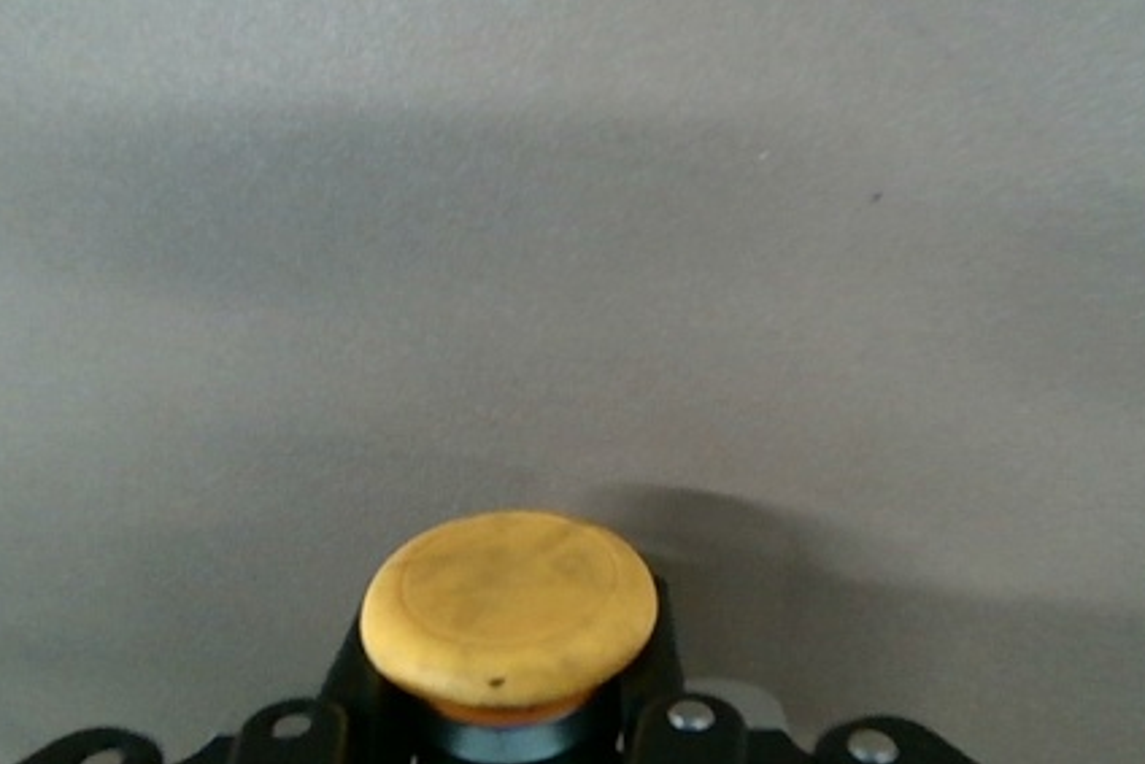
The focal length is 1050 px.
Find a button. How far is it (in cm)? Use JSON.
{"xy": [514, 611], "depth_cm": 13.8}
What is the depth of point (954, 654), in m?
0.17
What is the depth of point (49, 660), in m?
0.22
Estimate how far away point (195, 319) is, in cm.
19.7
